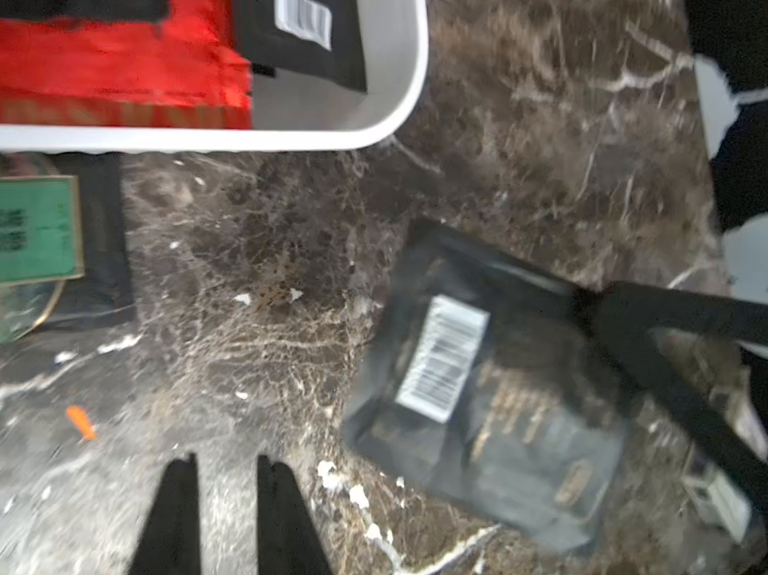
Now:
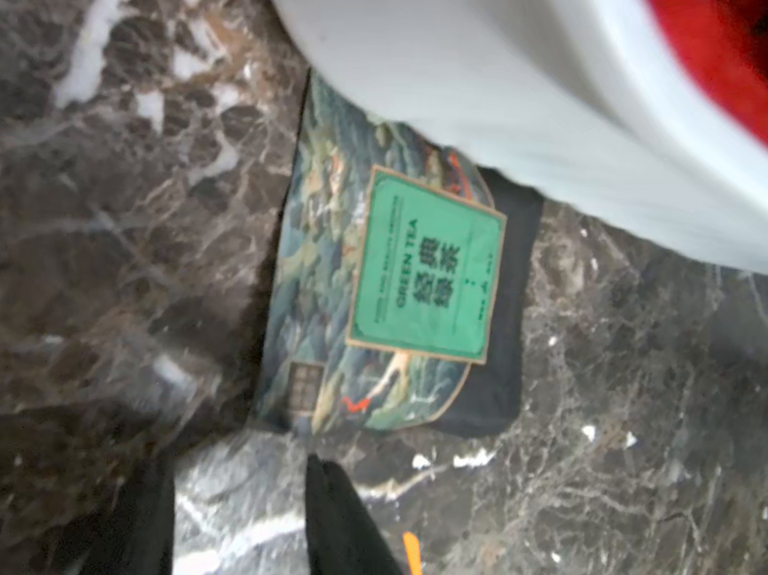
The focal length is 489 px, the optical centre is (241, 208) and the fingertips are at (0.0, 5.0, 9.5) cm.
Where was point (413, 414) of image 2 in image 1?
[17, 325]
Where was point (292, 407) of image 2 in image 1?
out of view
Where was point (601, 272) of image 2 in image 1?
[210, 185]
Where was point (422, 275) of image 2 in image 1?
out of view
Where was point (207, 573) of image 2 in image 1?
out of view
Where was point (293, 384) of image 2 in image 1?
out of view
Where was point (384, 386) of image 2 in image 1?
out of view
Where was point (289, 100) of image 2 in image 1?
out of view
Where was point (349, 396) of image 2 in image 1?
out of view
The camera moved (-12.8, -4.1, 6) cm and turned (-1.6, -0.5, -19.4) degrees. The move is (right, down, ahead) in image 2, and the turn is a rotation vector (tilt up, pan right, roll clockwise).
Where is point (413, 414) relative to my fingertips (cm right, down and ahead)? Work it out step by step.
In image 1: (17, 325)
Lens distortion: small
With the camera's turn undone = (17, 325) rotated by (1.6, 0.5, 19.4) degrees = (-1, 231)
Shift in x = -1 − 413 = -414 px
Pixels from centre = -1 − 241 = -242 px
Depth = (focal length × move right − pixels from centre × move ahead) ÷ shift = (489 × (-12.8) − (-242) × 6) ÷ (-414) = (-6259.2 − (-1452)) ÷ (-414) = -4807.2 ÷ (-414) = 11.6 cm
Right of the camera ≈ 4.1 cm
Down from the camera ≈ 4.6 cm
From the fingertips = (right, down, depth) − fingertips = (4.1, 4.6, 11.6) − (0.0, 5.0, 9.5) = (4.1, -0.4, 2.1) cm
Between the fingers? no
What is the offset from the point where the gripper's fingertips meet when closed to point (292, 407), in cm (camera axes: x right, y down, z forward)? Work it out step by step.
In image 1: out of view, so can't triangulate
Depth by eye ≈ 10.2 cm
Right of the camera ≈ 1.1 cm
Down from the camera ≈ 3.9 cm
From the fingertips = (right, down, depth) − fingertips = (1.1, 3.9, 10.2) − (0.0, 5.0, 9.5) = (1.1, -1.1, 0.7) cm
Between the fingers? maybe
